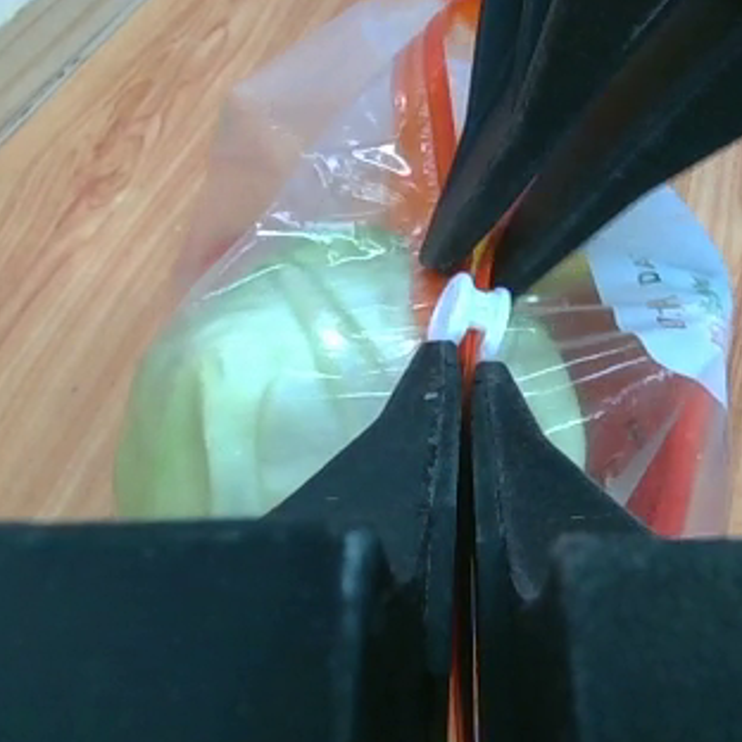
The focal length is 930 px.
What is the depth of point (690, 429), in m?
0.171
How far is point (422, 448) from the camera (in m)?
0.101
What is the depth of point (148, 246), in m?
0.408
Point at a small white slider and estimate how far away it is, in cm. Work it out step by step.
Position in the image: (464, 307)
Opposite edges: (438, 302), (504, 329)
Size in pixels = sqrt((504 - 438)^2 + (329 - 302)^2) = 71 px
Actual size: about 1.2 cm
Depth = focal length * actual size / size in pixels = 930 * 1.2 / 71 = 15.7 cm
